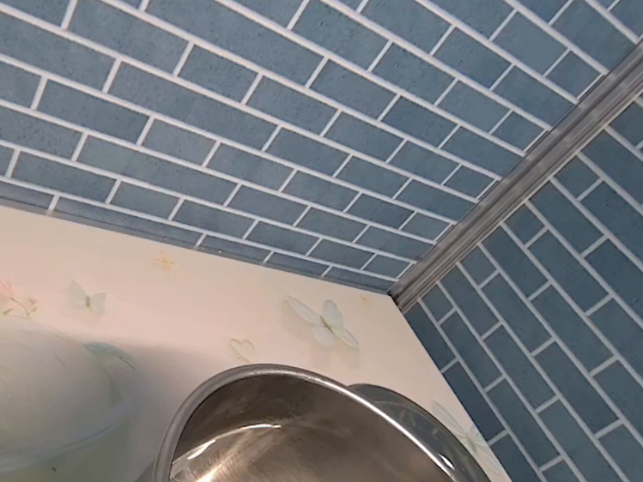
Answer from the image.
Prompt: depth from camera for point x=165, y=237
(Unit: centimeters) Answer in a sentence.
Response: Relative to the camera, point x=165, y=237 sits at a depth of 72.8 cm.

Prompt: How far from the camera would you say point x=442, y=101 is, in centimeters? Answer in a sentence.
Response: From the lens, point x=442, y=101 is about 81.4 cm away.

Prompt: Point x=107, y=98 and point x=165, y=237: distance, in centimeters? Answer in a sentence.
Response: The Euclidean distance from point x=107, y=98 to point x=165, y=237 measures 20.5 cm.

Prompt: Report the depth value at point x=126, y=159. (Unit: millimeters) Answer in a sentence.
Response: Looking through the camera, point x=126, y=159 is about 631 mm away.

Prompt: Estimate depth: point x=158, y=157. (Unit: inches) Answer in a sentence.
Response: The distance between the lens and point x=158, y=157 is 25.6 in.

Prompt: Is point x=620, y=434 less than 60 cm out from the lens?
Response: Nope

